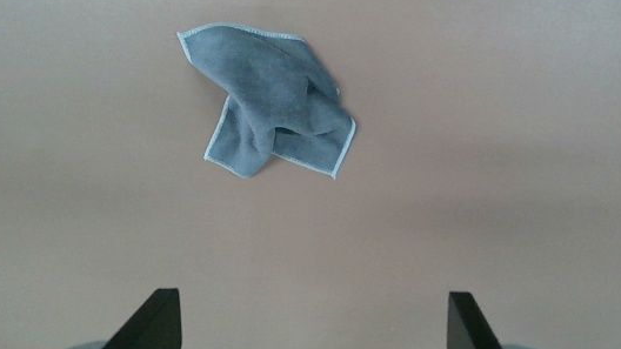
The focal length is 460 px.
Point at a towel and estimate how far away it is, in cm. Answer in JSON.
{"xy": [284, 113], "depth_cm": 51.9}
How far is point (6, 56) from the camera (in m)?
0.548
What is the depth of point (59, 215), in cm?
59.5
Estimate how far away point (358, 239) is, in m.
0.623
